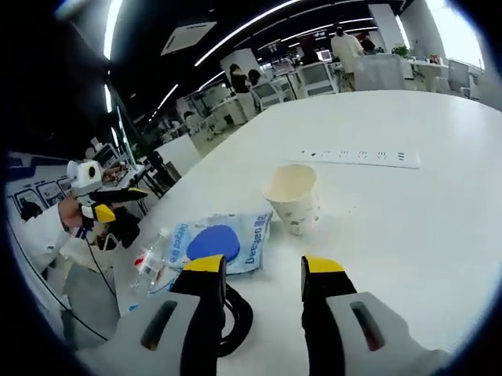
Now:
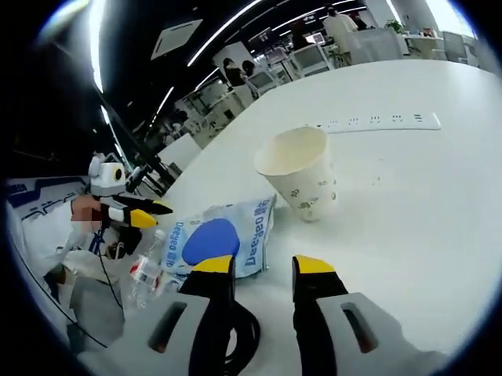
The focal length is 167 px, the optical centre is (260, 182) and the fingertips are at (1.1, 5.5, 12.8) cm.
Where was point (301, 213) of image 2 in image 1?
[291, 228]
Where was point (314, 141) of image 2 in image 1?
[307, 178]
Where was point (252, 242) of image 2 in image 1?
[251, 246]
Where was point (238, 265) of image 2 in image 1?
[237, 263]
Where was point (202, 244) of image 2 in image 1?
[206, 245]
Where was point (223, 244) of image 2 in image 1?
[224, 246]
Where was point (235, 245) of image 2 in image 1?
[236, 248]
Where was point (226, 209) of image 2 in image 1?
[228, 218]
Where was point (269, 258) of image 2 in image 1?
[265, 259]
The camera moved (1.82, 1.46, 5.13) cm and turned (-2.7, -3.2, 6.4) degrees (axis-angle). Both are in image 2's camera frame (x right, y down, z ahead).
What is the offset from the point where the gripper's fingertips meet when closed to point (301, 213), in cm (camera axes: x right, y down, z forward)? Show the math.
In image 1: (291, 228)
Lens distortion: small
Corrected for the turn = (291, 228) rotated by (2.7, 3.2, -6.4) degrees = (305, 216)
Parallax in x = 305 - 301 = 4 px, too small to triangulate
Estimated depth ≈ 16.2 cm
Right of the camera ≈ 4.2 cm
Down from the camera ≈ 3.1 cm
Offset = (right, down, depth) - fingertips = (4.2, 3.1, 16.2) - (1.1, 5.5, 12.8) = (3.1, -2.4, 3.4) cm
Would closing now pinch that exact spot? no
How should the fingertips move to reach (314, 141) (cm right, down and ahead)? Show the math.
In image 1: (307, 178)
Lens distortion: too large to triangulate
Estimated depth ≈ 14.3 cm
Right of the camera ≈ 5.0 cm
Down from the camera ≈ -3.8 cm
Offset = (right, down, depth) - fingertips = (5.0, -3.8, 14.3) - (1.1, 5.5, 12.8) = (3.9, -9.3, 1.5) cm
Would closing now pinch that exact spot? no
